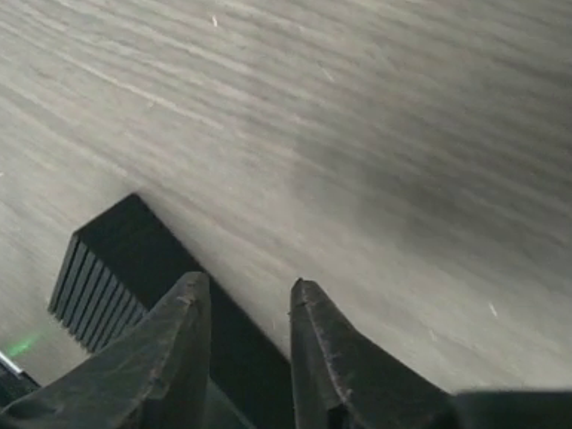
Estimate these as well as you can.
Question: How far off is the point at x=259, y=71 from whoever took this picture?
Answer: 0.158 meters

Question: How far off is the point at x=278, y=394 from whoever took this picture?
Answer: 0.207 meters

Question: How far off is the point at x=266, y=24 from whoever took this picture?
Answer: 0.149 meters

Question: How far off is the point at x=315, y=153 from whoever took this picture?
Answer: 0.160 meters

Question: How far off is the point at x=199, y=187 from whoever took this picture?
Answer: 0.197 meters

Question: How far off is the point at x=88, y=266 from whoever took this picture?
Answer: 0.213 meters

